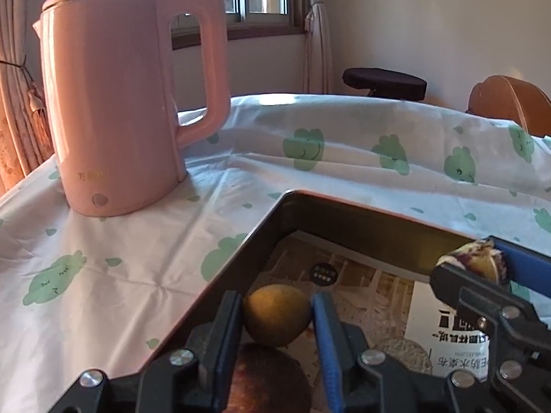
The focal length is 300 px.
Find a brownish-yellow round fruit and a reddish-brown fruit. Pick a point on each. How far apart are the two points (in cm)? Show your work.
Brownish-yellow round fruit: at (278, 314), depth: about 10.4 cm
Reddish-brown fruit: at (265, 400), depth: about 9.2 cm
Offset across the image: about 3.0 cm
Depth offset = 10.4 - 9.2 = 1.2 cm
Total distance = sqrt(offset across the image^2 + depth offset^2) = sqrt(3.0^2 + 1.2^2) = 3.2 cm
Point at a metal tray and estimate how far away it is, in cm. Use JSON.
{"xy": [334, 211], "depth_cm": 19.1}
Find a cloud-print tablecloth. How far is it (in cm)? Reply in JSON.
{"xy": [63, 282], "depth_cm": 18.7}
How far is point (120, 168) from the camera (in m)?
0.240
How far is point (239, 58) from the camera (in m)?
1.420
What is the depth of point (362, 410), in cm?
6.4
